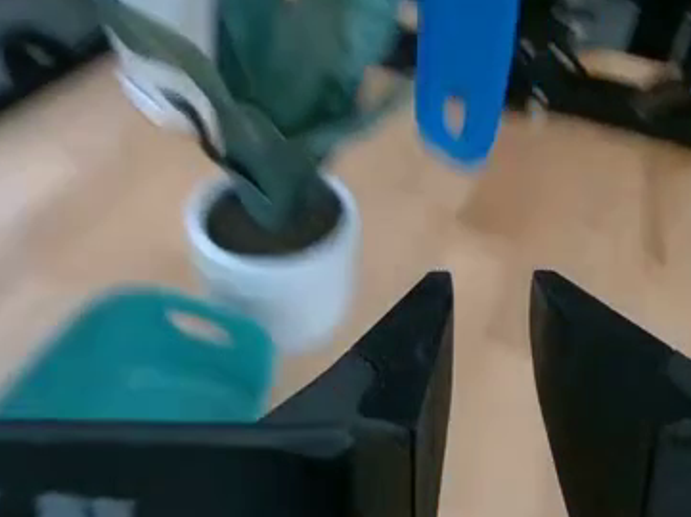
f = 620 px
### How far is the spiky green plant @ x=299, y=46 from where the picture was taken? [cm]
27.7 cm.

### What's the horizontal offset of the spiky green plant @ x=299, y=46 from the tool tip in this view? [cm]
About 6.9 cm to the left, I think.

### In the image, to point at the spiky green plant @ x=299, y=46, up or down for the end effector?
Shift up.

